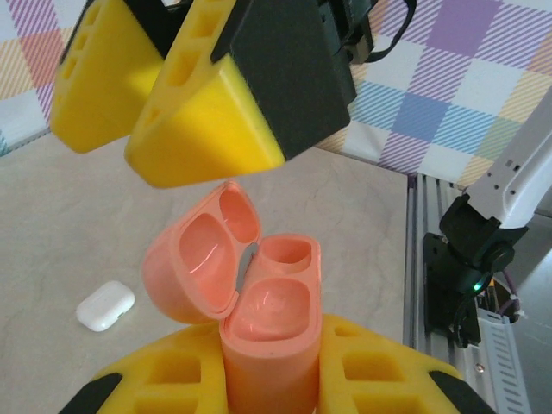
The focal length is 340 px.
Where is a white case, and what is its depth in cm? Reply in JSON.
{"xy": [105, 305], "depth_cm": 38.0}
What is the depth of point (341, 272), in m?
0.501
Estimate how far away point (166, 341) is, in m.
0.071
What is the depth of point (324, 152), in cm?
76.9
